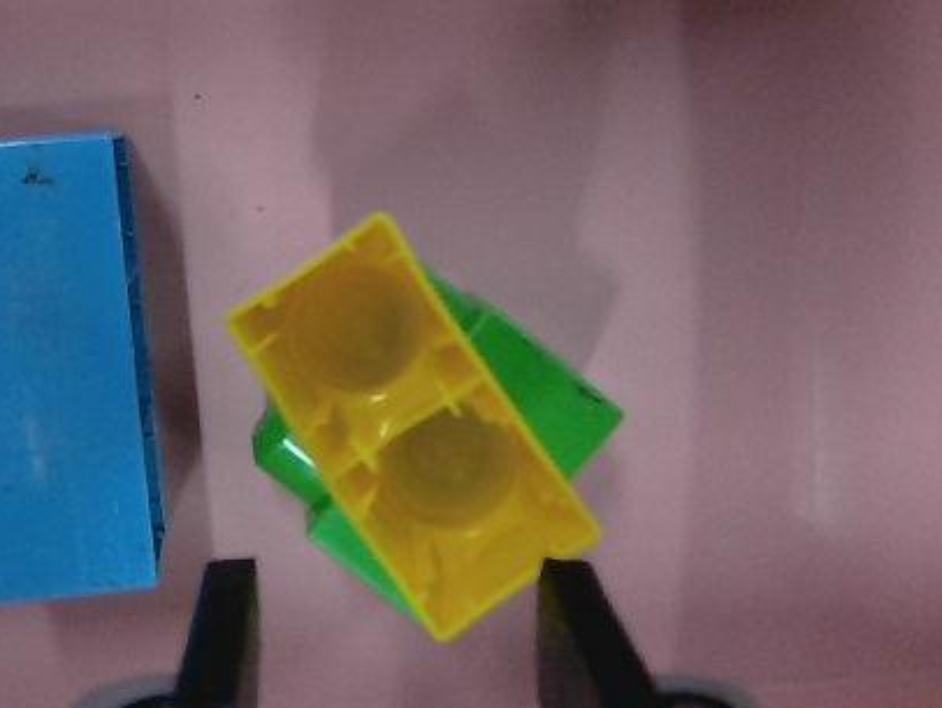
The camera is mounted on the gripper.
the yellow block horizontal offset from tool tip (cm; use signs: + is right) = +0.4
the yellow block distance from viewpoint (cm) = 19.7
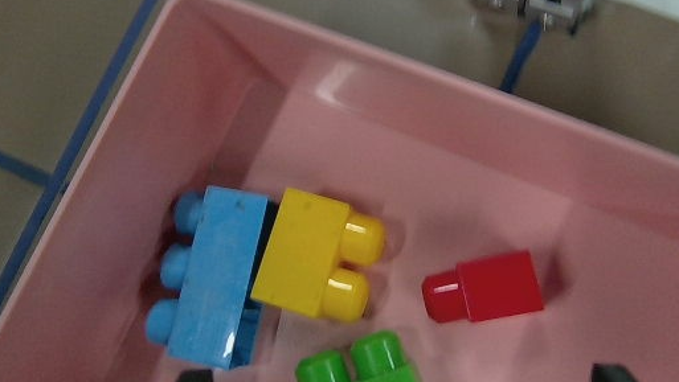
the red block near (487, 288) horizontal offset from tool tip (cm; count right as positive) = +6.1
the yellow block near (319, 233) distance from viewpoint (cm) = 33.9
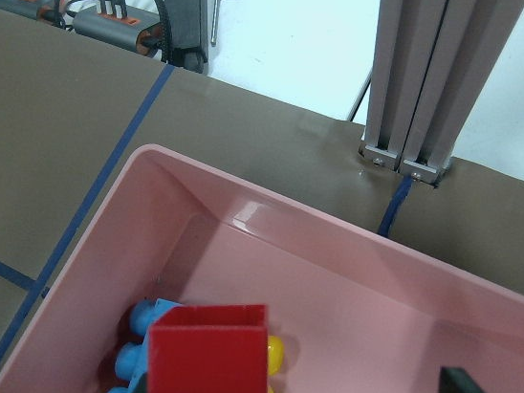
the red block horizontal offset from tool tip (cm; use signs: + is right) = -2.8
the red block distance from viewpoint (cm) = 12.1
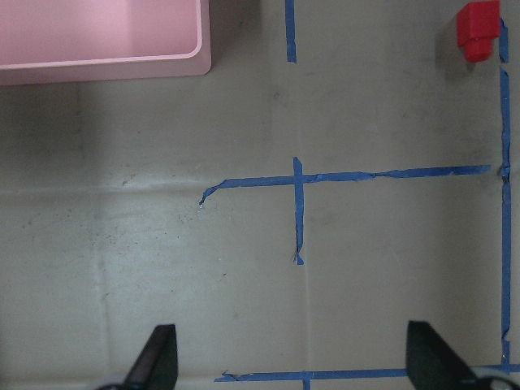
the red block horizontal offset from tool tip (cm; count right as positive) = +21.5
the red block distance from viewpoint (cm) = 39.2
